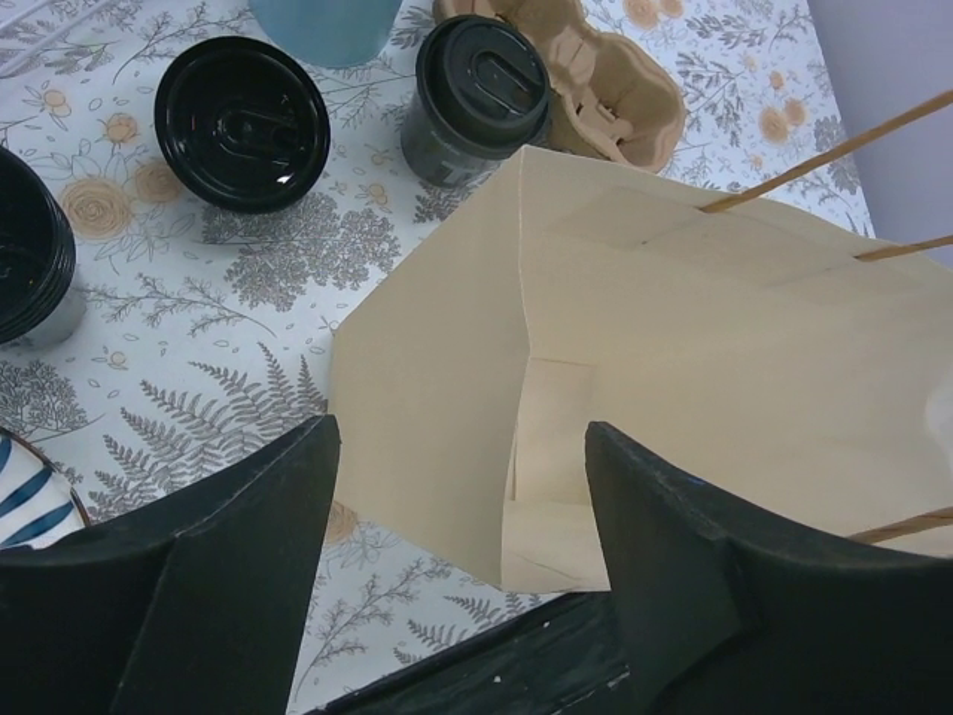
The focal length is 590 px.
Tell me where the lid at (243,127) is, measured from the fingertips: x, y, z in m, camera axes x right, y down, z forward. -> (-0.122, -0.149, 0.175)
